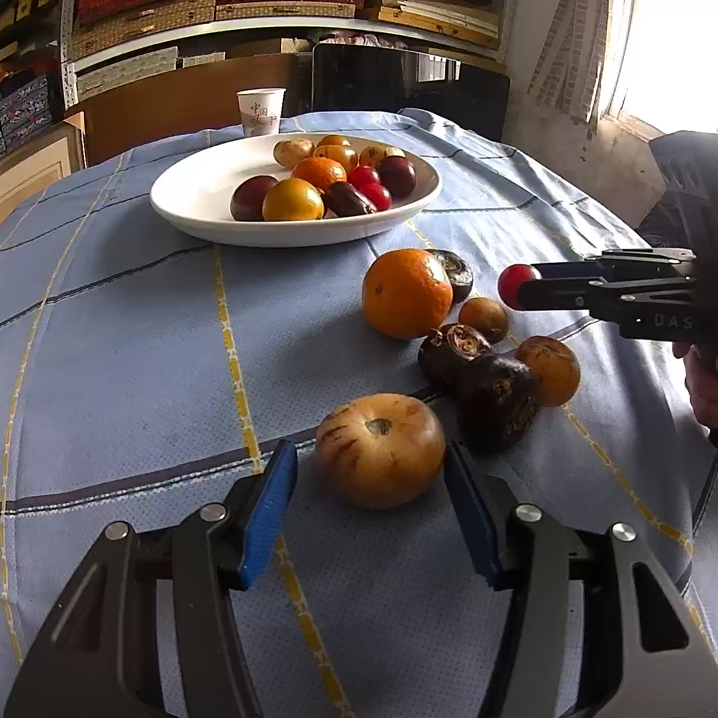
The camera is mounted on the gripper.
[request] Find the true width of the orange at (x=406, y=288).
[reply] Approximately 4.5 cm.
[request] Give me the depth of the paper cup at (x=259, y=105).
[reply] Approximately 36.1 cm.
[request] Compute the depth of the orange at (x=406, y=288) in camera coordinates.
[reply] Approximately 15.4 cm.
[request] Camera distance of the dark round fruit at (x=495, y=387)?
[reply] Approximately 12.5 cm.
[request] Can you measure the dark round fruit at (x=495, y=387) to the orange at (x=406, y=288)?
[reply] Approximately 6.2 cm.
